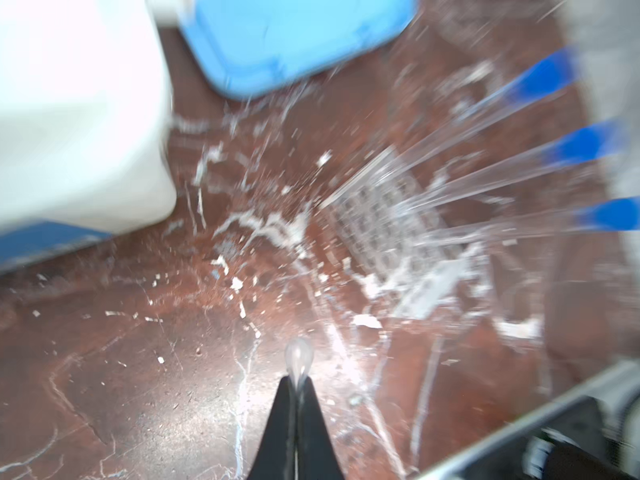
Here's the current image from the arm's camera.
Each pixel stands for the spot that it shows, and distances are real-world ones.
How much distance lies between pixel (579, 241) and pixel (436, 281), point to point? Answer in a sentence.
The 3D distance between pixel (579, 241) and pixel (436, 281) comes to 0.23 meters.

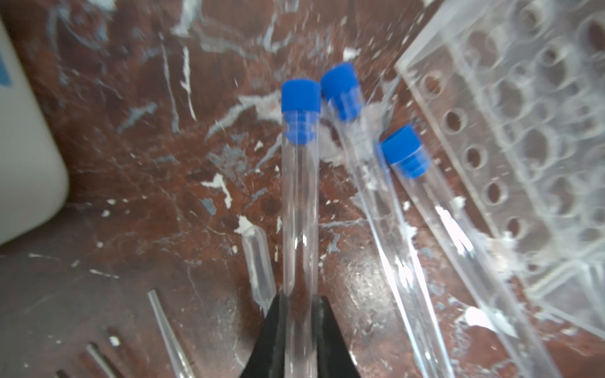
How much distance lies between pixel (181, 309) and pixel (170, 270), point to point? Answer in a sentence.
The 3D distance between pixel (181, 309) and pixel (170, 270) comes to 0.02 meters.

